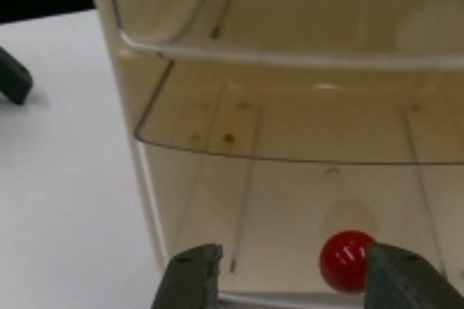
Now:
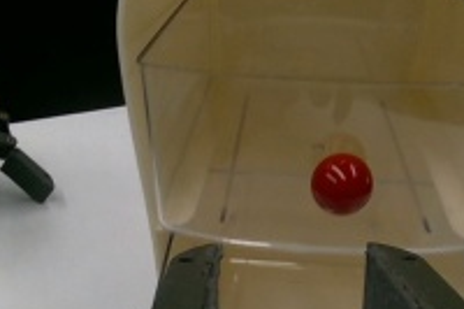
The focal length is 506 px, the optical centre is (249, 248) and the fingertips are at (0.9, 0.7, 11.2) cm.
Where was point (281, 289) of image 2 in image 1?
[304, 183]
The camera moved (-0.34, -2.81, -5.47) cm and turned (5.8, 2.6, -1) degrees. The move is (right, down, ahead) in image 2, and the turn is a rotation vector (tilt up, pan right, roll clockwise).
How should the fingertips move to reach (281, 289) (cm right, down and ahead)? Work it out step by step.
In image 1: (304, 183)
Lens distortion: small
Corrected for the turn = (304, 183) rotated by (-5.8, -2.6, 1) degrees = (281, 235)
Disparity in y = 235 - 289 = -54 px
Pixels from centre = 235 - 248 = -13 px
Depth = (focal length · move down - pixels from centre · move ahead) / disparity = (506 · (-2.81) - (-13) · (-5.47)) / (-54) = (-1421.86 - 71.11) / (-54) = -1492.97 / (-54) = 27.6 cm
Right of the camera = (x - centre x) · depth / focal length = (281 - 249) · 27.6 / 506 = 1.7 cm
Down from the camera = (y - centre y) · depth / focal length = (289 - 248) · 27.6 / 506 = 2.2 cm
Offset = (right, down, depth) - fingertips = (1.7, 2.2, 27.6) - (0.9, 0.7, 11.2) = (0.8, 1.5, 16.4) cm
Between the fingers? no
